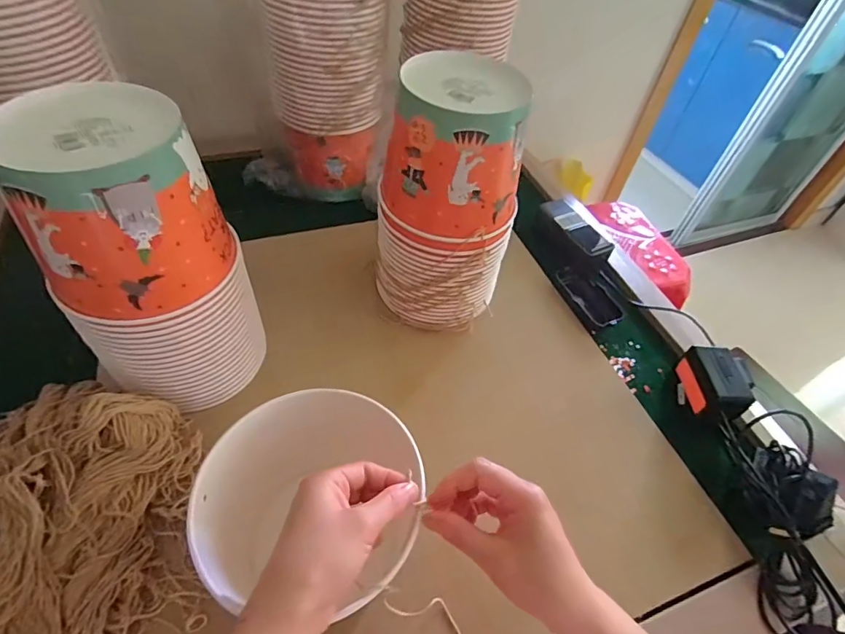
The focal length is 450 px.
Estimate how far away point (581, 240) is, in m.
0.695
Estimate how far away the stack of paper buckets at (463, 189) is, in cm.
52.7
